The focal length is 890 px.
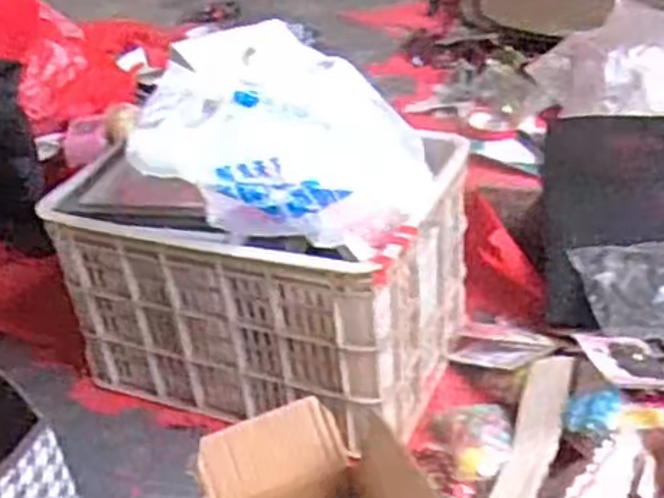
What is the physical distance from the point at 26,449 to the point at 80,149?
95.1 cm

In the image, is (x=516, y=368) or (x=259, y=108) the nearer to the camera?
(x=259, y=108)

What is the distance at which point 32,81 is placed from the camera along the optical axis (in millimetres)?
1559

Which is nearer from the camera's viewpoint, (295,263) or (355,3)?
(295,263)

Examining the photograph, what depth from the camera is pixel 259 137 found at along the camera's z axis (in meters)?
1.05

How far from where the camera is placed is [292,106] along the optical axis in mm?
1115

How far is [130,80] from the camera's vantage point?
172.3 cm

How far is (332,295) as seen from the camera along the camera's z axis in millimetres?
1026

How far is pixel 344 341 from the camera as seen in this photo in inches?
41.90

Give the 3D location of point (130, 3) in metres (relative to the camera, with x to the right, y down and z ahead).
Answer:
(-0.510, -0.622, 2.225)

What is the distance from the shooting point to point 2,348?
1.36 metres

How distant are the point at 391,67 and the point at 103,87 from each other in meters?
0.58

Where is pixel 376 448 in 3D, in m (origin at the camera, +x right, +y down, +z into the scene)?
(0.041, 0.185, 0.827)

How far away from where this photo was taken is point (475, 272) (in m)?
1.39

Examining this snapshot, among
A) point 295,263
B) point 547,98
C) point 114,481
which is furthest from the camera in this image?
point 547,98

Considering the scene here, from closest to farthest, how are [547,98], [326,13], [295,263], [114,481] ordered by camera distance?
[295,263] < [114,481] < [547,98] < [326,13]

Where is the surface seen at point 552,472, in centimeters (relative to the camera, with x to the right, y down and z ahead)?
(25.0, 25.4, 101.9)

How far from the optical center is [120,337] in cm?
125.1

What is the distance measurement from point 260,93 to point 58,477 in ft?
1.89

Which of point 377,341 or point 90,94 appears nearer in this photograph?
point 377,341

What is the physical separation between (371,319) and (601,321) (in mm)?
357

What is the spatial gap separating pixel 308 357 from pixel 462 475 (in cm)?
23.5

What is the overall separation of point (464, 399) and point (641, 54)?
657 mm
